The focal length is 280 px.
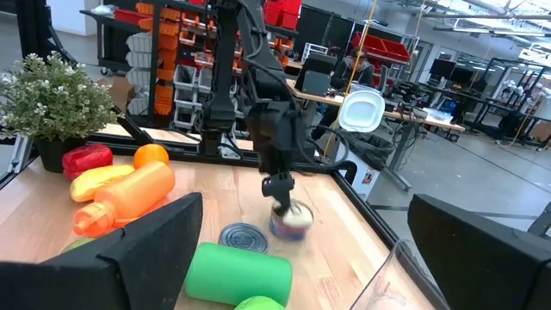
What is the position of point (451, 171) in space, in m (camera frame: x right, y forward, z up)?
(2.382, 3.775, -0.214)

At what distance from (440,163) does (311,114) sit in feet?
7.96

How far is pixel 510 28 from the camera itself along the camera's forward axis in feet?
16.12

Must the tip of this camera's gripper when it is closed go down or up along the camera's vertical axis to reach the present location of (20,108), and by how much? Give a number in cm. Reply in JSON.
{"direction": "up", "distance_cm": 9.6}

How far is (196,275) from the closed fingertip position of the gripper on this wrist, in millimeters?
300

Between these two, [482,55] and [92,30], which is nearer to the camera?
[92,30]

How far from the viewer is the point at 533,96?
4955 millimetres

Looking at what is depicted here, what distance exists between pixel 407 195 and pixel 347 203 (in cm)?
246.5

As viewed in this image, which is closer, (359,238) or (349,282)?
(349,282)

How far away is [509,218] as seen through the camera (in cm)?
286.6

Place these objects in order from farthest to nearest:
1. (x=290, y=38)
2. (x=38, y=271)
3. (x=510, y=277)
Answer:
(x=290, y=38) → (x=510, y=277) → (x=38, y=271)

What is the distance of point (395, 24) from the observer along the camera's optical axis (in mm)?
5243

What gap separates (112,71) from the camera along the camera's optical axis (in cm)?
353.3

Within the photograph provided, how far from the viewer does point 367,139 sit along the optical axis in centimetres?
234.4

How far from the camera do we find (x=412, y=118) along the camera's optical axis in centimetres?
260.7

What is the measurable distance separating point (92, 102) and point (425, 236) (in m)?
0.59

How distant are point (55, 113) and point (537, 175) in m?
6.23

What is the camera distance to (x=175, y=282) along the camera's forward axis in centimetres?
8.4

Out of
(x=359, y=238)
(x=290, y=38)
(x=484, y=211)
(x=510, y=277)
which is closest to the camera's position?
(x=510, y=277)

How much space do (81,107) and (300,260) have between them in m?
0.48

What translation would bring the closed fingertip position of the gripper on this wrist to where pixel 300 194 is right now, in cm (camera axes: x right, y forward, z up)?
(4.8, 59.7, -7.8)

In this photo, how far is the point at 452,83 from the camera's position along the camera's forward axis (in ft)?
16.52

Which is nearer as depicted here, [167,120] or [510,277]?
[510,277]

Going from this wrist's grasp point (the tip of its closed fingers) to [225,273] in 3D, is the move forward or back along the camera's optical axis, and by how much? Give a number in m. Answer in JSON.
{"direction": "forward", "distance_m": 0.248}

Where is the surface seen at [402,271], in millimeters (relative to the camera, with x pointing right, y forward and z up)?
(241, 533, -223)

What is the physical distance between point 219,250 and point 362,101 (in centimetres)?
215.5

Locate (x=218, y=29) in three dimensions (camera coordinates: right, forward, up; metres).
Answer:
(-0.129, 0.600, 0.274)
